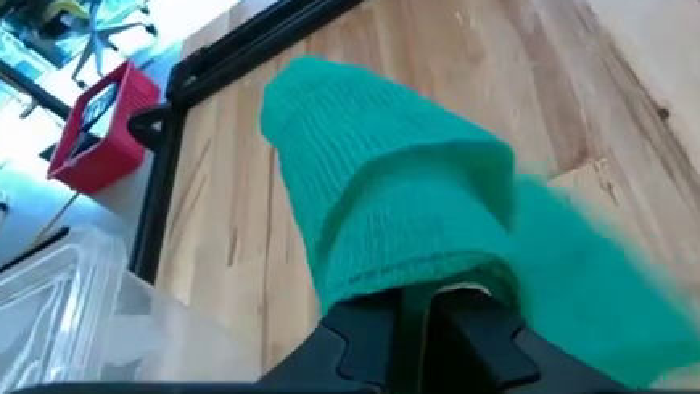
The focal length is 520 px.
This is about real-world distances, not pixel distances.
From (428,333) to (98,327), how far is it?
0.224m

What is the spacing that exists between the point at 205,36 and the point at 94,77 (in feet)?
8.953

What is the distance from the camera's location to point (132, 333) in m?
0.283

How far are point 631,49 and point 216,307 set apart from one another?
1.216 feet

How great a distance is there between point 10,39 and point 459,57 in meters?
3.333

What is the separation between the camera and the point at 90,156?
7.413 ft

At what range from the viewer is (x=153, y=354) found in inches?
11.54

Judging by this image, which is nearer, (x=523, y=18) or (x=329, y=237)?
(x=329, y=237)

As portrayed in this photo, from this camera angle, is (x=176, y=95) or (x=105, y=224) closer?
(x=176, y=95)

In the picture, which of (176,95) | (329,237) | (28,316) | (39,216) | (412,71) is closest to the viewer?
(329,237)

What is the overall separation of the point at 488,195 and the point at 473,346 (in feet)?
0.180

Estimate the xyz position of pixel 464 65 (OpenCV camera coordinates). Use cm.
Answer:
(9.3, -10.8, 42.5)

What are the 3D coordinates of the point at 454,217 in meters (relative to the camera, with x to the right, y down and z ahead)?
(0.019, 0.004, 0.096)

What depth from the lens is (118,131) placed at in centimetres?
227.8

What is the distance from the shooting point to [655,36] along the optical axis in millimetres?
339

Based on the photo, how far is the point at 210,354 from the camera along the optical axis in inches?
13.52

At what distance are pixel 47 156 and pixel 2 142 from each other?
987mm

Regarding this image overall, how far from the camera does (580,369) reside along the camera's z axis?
0.062 m

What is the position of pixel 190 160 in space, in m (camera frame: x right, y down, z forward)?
(-0.183, -0.042, 0.596)

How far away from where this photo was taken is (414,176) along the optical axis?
0.107 m

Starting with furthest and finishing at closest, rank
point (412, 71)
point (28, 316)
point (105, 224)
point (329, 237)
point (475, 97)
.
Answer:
point (105, 224) → point (412, 71) → point (475, 97) → point (28, 316) → point (329, 237)

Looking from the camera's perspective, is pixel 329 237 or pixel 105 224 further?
pixel 105 224

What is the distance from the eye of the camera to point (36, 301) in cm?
29.3
